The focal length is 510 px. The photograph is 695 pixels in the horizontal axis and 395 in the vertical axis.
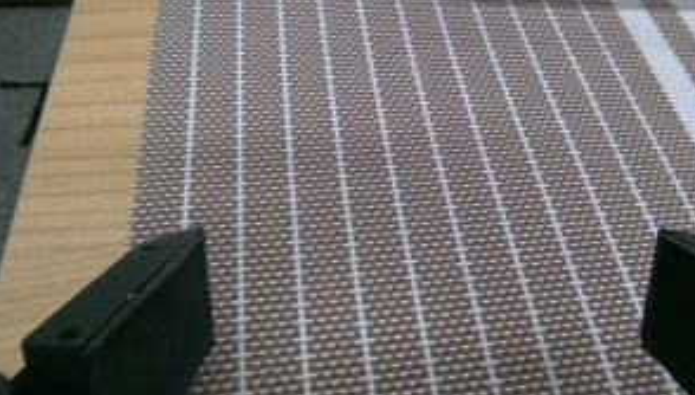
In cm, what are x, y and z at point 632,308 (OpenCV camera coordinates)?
(6.5, 2.5, 11.2)

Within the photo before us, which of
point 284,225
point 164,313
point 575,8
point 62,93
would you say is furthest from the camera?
point 575,8

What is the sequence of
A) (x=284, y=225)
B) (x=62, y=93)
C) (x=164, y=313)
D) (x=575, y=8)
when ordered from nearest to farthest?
(x=164, y=313) < (x=284, y=225) < (x=62, y=93) < (x=575, y=8)

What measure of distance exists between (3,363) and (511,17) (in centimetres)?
16.6

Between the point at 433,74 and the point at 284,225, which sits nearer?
the point at 284,225

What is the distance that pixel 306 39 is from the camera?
0.160 m

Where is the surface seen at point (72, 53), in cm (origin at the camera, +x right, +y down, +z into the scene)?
(-7.9, -4.1, 15.5)

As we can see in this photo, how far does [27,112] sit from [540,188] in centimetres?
112.1

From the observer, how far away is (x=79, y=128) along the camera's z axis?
0.139 m

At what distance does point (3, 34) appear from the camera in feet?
3.755

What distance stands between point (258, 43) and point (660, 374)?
0.137 metres

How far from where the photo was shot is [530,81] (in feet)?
0.499

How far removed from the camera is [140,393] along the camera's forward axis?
0.068 m

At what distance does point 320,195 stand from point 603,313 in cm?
7.2

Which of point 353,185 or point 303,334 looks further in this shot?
point 353,185

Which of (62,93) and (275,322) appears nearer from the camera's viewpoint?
(275,322)

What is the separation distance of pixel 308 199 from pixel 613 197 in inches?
3.10

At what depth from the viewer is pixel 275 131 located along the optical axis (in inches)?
5.49

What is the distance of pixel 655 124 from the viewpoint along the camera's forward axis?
144 mm

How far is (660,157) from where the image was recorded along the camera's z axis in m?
0.137

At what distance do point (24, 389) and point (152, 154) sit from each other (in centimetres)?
8.0

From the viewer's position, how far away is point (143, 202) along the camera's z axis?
0.126m

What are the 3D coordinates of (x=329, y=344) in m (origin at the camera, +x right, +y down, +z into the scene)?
(-0.004, 0.031, 0.107)
